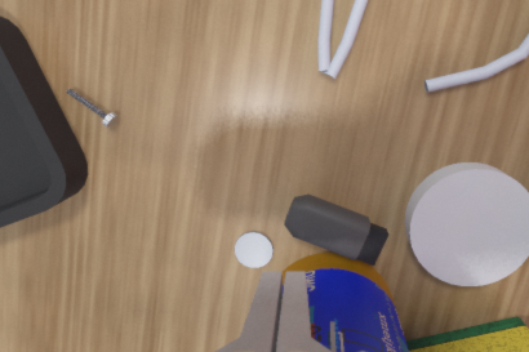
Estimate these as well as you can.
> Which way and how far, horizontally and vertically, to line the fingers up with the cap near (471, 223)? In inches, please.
3.2 inches right / 0.1 inches up
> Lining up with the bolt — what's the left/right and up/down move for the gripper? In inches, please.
3.6 inches left / 2.1 inches up
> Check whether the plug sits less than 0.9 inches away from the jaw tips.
No
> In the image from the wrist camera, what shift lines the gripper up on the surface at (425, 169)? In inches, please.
2.5 inches right / 0.9 inches up
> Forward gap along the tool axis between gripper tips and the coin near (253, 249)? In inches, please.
2.6 inches
